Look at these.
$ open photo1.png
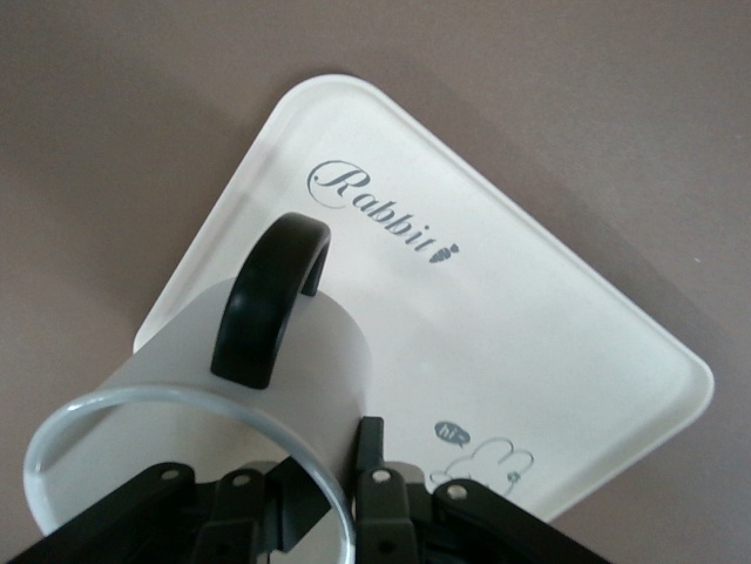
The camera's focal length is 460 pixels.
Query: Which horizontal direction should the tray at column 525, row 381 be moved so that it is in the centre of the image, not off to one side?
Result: left
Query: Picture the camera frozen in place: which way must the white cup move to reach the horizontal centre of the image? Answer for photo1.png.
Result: right
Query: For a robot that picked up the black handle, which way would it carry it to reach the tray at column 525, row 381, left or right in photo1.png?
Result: right
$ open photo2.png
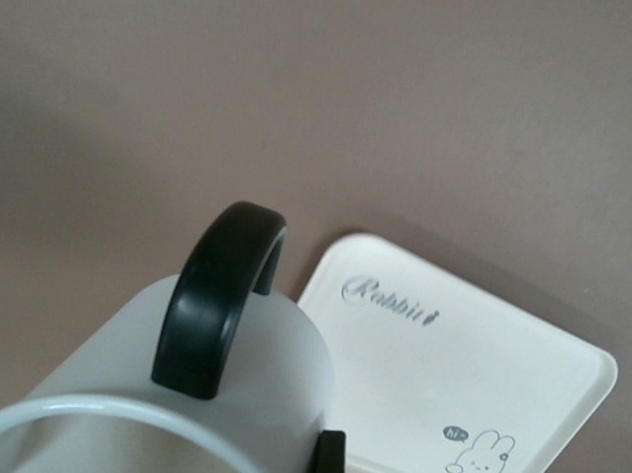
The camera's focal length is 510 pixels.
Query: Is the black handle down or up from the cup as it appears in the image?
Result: up
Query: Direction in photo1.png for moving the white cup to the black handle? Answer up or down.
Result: up
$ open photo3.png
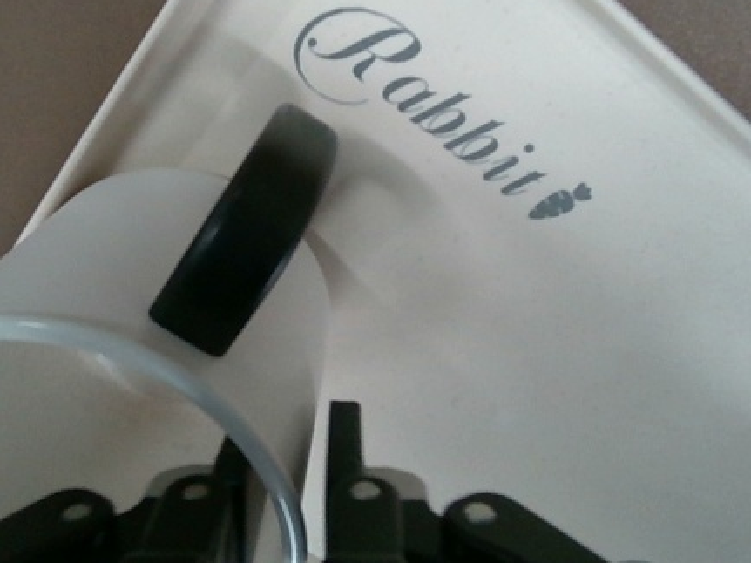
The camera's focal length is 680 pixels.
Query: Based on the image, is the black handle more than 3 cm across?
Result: no
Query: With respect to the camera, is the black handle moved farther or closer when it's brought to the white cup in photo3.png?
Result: farther
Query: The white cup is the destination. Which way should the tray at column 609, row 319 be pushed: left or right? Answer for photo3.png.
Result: left
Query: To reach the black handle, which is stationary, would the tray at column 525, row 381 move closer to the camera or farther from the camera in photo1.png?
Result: closer
